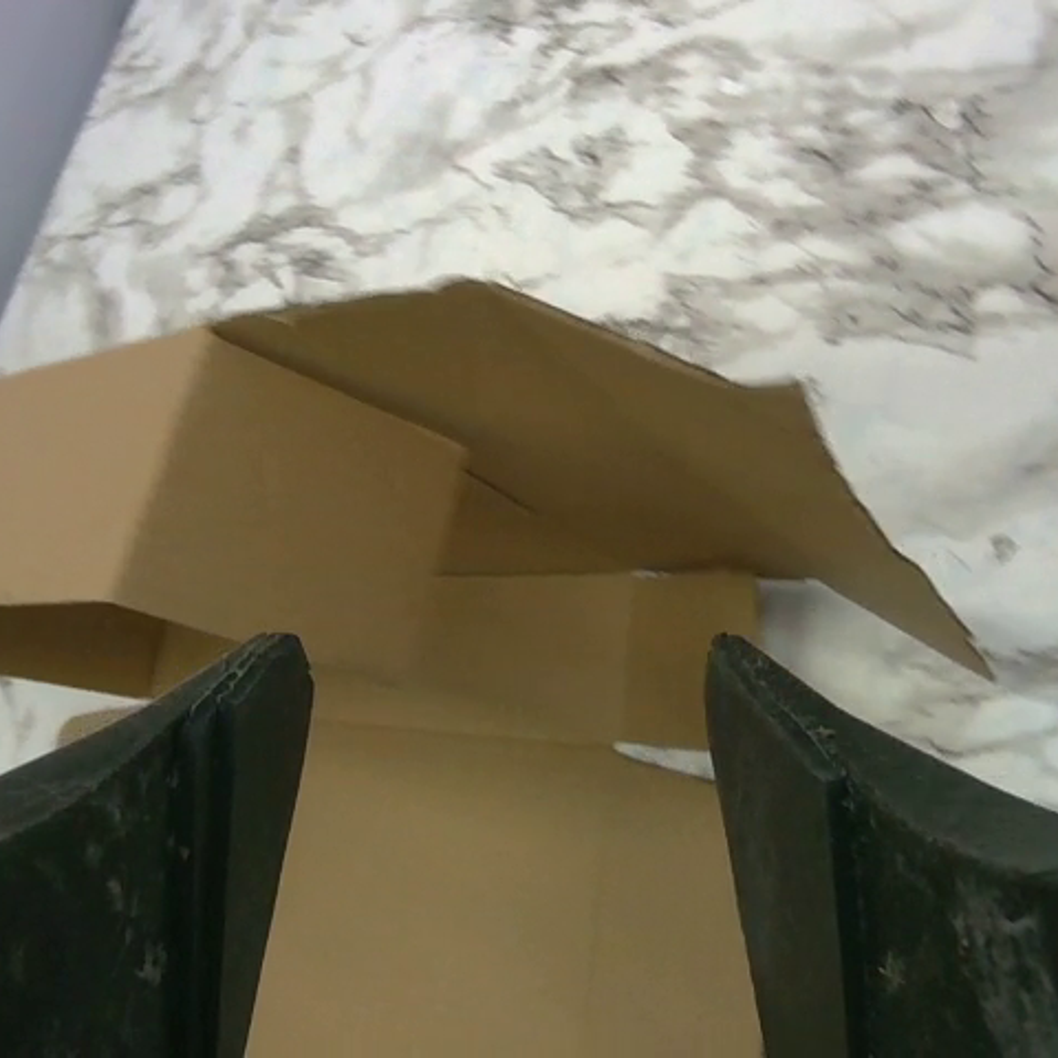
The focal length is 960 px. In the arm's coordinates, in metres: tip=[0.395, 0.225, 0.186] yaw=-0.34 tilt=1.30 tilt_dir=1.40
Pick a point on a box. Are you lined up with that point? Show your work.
Box: pixel (424, 479)
Going straight down, the gripper lands at: (822, 776)
Offset right in the image ~ -0.041 m
Offset up in the image ~ 0.053 m
Image right, in the arm's axes = (cos(yaw), sin(yaw)) = (cos(-0.34), sin(-0.34)) = (0.943, -0.333)
Image up, in the arm's axes = (-sin(yaw), cos(yaw)) = (0.333, 0.943)
Move = offset right * image right + offset up * image up = -0.041 * (0.943, -0.333) + 0.053 * (0.333, 0.943) = (-0.021, 0.064) m
Target = tip + move = (0.395, 0.225) + (-0.021, 0.064) = (0.374, 0.289) m
Length of the move = sqrt((-0.021)**2 + 0.064**2) = 0.067 m
Lined up (within 0.02 m)? 0.067 >= 0.02, so no
